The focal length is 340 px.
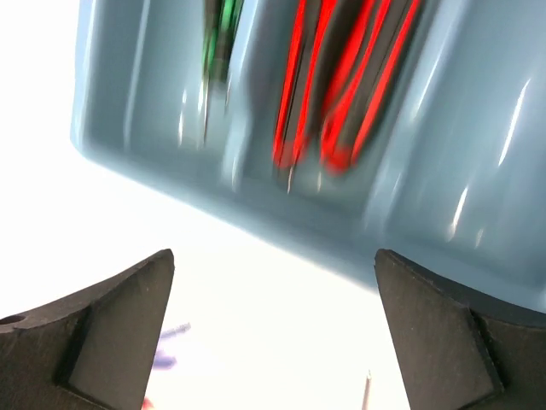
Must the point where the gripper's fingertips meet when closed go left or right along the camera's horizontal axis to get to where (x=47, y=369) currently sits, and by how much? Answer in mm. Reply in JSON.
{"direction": "left", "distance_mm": 45}

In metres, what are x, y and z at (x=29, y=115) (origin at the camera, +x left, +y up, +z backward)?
(0.321, 0.118, -0.430)

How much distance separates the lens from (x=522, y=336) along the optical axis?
61 mm

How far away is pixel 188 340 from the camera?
1.253ft

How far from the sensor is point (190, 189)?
25.6cm

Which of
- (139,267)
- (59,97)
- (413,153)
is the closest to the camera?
(139,267)

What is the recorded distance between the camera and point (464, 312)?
0.261ft

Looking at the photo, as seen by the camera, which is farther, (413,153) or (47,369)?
(413,153)

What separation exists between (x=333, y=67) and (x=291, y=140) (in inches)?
2.41

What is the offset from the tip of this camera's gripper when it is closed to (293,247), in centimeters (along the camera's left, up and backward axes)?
(-1.3, -0.3, -6.9)

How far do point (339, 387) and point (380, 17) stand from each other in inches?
12.51

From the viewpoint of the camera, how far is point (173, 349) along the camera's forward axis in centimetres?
39.3

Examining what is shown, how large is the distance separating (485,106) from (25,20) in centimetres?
51.3

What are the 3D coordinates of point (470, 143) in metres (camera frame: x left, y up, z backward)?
(-0.136, 0.045, -0.235)

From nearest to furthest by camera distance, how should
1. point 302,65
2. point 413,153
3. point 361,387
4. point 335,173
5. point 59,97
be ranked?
point 413,153 < point 302,65 < point 335,173 < point 361,387 < point 59,97

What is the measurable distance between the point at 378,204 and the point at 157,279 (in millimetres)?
157

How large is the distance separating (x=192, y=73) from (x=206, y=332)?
0.272m

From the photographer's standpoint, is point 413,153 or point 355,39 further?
point 355,39

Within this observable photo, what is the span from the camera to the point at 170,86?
32.0cm

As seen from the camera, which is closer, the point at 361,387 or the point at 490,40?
the point at 490,40

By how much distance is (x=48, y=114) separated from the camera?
41.7 cm

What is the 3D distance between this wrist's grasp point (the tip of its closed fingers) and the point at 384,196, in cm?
11.4

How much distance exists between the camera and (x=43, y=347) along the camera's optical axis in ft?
0.220

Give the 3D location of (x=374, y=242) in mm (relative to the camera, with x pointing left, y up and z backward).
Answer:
(-68, -24, -233)

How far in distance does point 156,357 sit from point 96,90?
12.08 inches

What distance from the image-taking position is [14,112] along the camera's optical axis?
17.31 inches

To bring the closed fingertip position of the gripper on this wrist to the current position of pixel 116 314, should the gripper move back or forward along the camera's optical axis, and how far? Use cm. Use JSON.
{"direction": "back", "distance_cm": 5.2}
